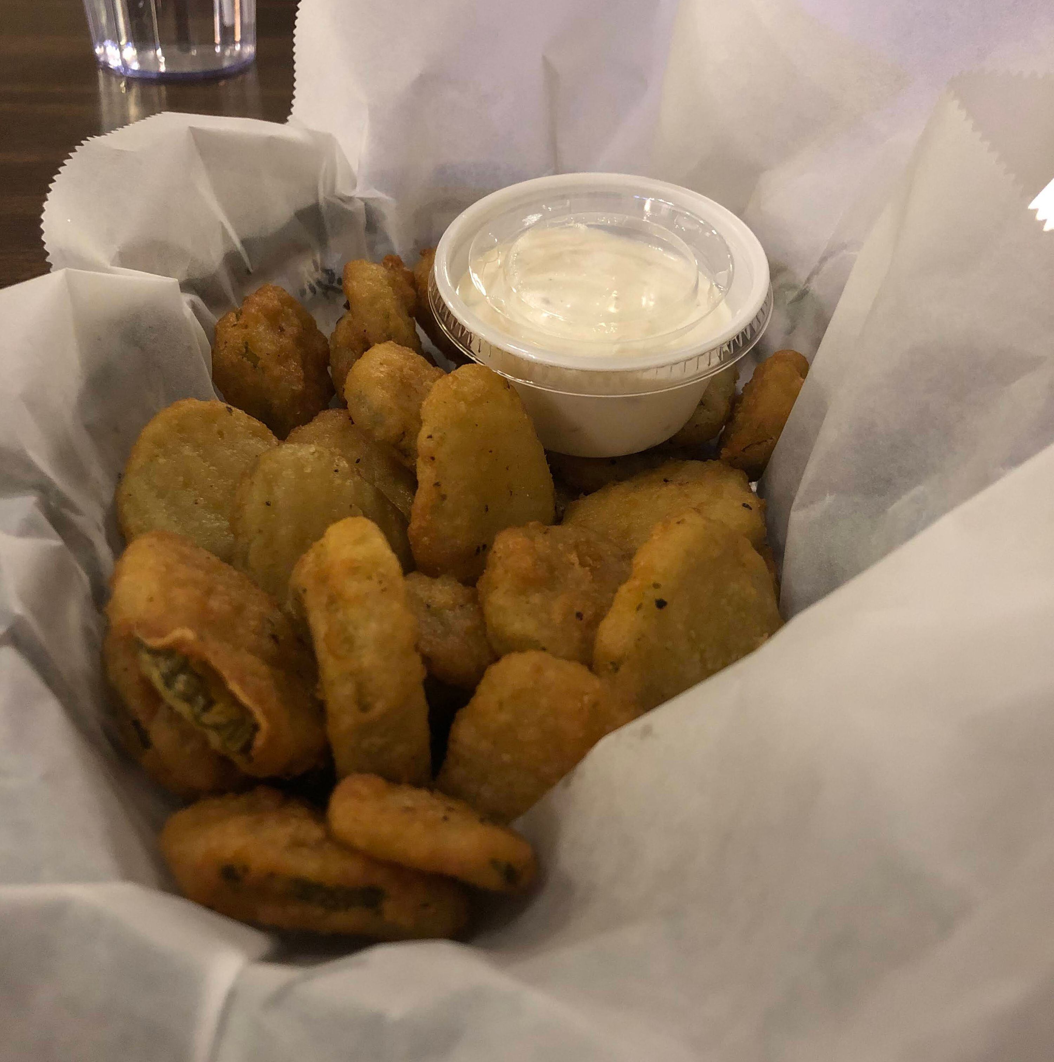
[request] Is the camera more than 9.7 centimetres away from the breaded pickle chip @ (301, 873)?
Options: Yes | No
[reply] Yes
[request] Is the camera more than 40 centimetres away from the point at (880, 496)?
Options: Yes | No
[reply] No
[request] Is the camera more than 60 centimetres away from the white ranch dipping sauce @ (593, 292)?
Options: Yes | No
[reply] No
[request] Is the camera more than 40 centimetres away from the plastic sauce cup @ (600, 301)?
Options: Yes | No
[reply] No
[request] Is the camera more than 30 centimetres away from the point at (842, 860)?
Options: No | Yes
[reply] No
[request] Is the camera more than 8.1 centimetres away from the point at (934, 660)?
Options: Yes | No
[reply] Yes
